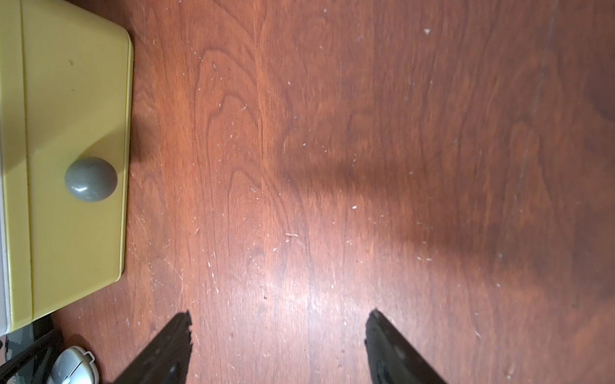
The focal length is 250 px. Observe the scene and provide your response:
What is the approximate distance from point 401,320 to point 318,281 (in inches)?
1.77

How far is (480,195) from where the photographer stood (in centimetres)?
11.7

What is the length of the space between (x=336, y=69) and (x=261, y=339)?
161 mm

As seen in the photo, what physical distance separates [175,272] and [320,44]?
0.577 ft

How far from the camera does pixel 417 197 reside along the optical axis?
0.124 metres

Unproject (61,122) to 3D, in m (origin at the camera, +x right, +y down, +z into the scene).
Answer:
(-0.147, -0.038, 0.132)

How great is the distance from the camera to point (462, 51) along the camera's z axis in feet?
0.366

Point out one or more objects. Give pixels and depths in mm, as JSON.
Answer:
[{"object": "tabletop", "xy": [398, 84], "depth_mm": 120}]

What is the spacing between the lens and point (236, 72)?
145mm

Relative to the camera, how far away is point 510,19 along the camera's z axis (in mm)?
106

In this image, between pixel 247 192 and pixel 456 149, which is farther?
pixel 247 192

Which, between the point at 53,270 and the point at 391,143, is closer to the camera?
the point at 391,143

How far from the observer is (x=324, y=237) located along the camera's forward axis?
14.2cm

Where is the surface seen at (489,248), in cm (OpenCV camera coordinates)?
(7.9, 2.3, 11.9)

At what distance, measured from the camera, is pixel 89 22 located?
5.42 inches

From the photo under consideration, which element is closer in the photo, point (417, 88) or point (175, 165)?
point (417, 88)

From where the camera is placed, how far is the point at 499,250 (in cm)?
11.8

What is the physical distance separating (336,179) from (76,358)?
0.319 m
